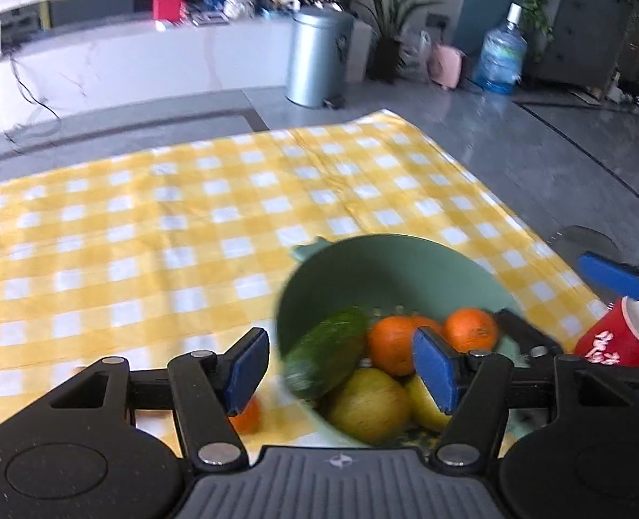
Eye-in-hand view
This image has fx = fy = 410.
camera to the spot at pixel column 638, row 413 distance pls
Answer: Somewhere near 0.06 meters.
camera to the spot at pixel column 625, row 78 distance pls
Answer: Somewhere near 2.92 meters.
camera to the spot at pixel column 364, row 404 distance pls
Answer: Somewhere near 0.25 meters.
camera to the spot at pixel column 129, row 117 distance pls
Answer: Somewhere near 1.42 meters.
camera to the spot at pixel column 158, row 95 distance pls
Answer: Somewhere near 1.53 meters.
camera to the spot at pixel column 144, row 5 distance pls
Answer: Somewhere near 1.44 meters.
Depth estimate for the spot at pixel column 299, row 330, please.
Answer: It's about 0.31 meters away.
